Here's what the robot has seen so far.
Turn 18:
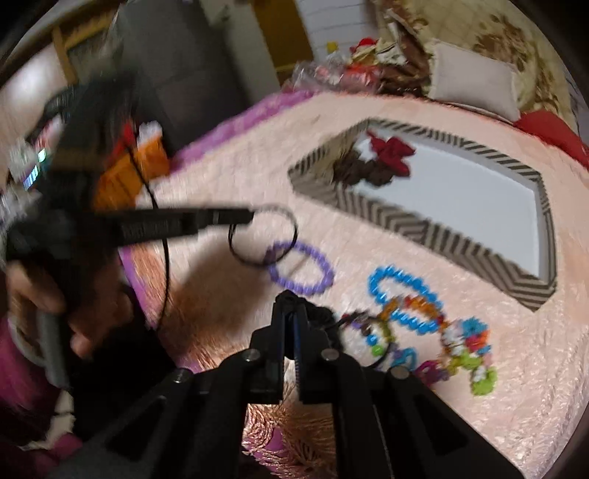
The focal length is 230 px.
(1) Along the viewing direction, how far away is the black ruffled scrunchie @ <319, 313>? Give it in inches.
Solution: 6.1 in
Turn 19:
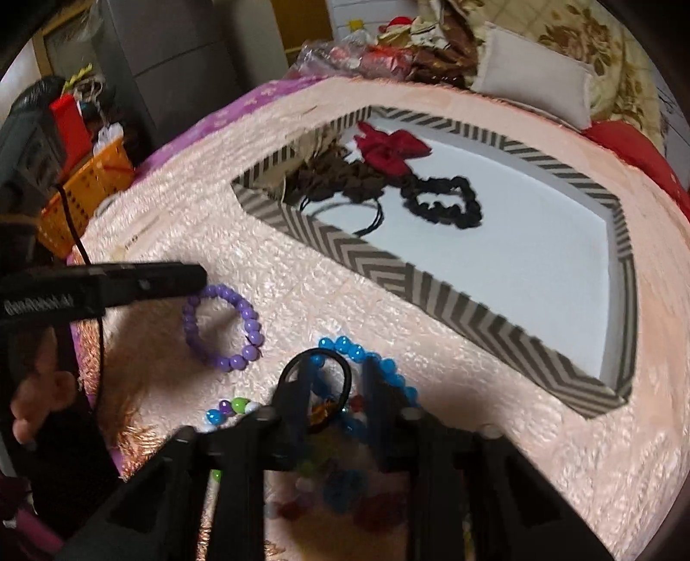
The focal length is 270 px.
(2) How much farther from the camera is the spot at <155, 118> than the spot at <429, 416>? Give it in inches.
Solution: 28.6 in
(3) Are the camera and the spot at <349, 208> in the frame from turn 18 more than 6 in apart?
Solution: Yes
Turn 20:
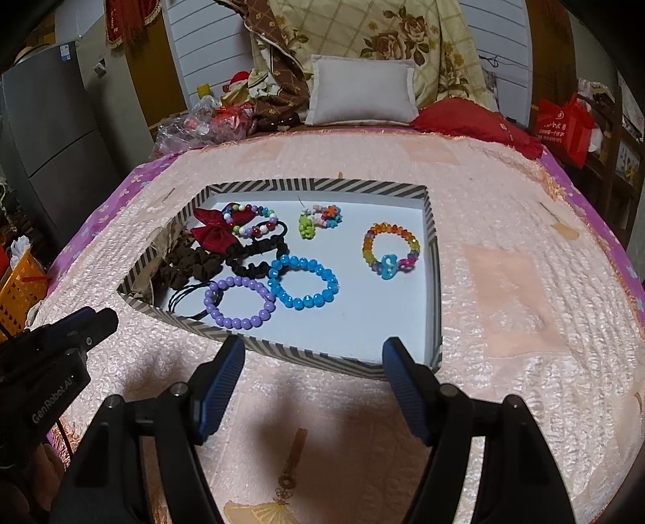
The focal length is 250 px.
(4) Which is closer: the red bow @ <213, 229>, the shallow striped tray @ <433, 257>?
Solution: The shallow striped tray
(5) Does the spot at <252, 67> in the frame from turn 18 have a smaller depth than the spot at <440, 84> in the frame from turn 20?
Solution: No
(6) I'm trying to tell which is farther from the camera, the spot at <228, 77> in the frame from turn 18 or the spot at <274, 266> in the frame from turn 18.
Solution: The spot at <228, 77> in the frame from turn 18
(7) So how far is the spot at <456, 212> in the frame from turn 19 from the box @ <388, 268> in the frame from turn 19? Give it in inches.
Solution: 3.5 in
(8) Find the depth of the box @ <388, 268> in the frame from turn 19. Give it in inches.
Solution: 5.5 in
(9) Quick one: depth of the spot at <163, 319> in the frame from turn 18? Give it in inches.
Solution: 8.7 in
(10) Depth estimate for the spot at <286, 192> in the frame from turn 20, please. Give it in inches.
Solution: 13.1 in
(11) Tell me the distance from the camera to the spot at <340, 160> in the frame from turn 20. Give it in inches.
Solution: 17.0 in
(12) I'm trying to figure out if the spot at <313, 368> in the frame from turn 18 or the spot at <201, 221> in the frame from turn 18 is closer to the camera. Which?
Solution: The spot at <313, 368> in the frame from turn 18
